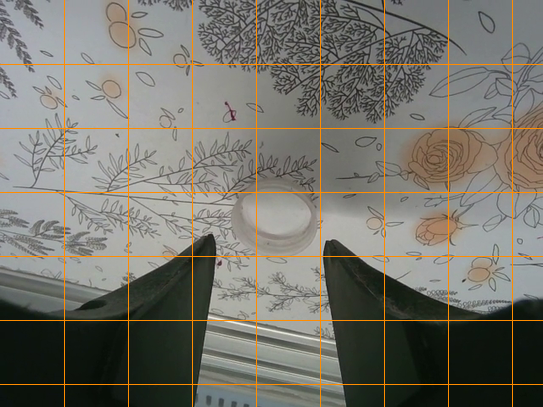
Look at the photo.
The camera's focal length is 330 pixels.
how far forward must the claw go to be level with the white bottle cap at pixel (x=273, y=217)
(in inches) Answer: Around 0.9 inches forward.
